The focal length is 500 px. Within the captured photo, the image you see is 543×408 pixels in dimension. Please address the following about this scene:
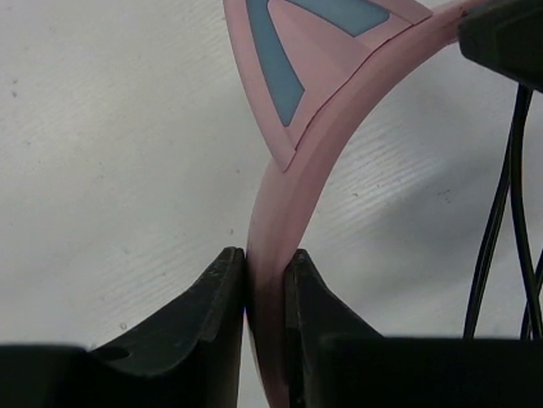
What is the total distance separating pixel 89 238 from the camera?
0.285 meters

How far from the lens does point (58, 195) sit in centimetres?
27.9

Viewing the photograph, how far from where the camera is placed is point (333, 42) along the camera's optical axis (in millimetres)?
118

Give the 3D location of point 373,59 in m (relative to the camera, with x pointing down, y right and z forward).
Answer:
(-0.034, 0.024, 0.118)

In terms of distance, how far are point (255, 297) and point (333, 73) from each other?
2.29 inches

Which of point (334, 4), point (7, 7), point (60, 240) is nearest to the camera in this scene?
point (334, 4)

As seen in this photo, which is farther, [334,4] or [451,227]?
[451,227]

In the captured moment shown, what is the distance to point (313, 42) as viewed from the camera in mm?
117

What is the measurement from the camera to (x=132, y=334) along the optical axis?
8.6 centimetres

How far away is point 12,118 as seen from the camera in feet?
0.883

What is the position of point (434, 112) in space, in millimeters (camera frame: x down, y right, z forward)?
(-53, 94, 285)

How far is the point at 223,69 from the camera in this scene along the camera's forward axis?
272 millimetres

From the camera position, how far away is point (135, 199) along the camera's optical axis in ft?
0.928

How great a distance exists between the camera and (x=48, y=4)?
0.259 metres

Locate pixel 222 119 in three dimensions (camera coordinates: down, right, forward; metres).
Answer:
(-0.046, -0.027, 0.277)

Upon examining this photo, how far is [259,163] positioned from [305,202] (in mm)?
161

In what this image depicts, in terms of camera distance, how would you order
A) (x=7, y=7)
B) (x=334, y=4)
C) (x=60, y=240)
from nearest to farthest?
(x=334, y=4) → (x=7, y=7) → (x=60, y=240)

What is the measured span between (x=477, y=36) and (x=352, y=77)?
1.12 inches

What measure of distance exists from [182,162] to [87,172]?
0.052 metres

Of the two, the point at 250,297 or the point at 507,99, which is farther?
the point at 507,99

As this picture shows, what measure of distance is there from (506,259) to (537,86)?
8.97 inches

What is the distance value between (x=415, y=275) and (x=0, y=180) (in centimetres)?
24.5

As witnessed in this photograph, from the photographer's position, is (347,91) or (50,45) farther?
(50,45)
